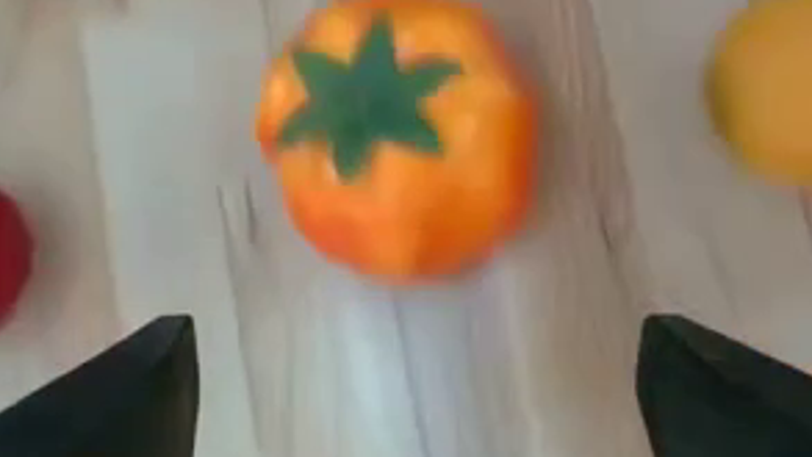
**What's the depth to the orange tomato located at (397, 112)?**
approx. 228 millimeters

**What's the grasp width for the orange tomato located at (397, 112)?**
approx. 67 millimeters

